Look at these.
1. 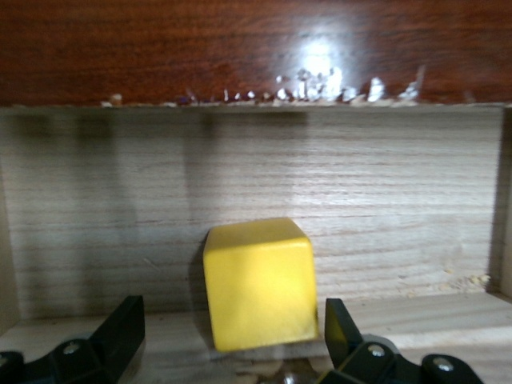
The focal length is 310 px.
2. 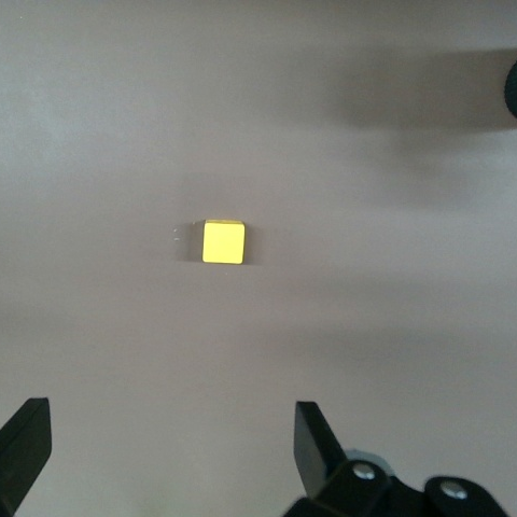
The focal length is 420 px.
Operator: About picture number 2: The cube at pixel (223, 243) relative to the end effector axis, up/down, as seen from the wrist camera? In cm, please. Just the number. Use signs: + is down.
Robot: -3.9
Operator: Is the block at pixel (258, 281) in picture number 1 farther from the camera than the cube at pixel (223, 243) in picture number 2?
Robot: no
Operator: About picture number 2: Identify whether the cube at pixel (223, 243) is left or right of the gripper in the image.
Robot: right
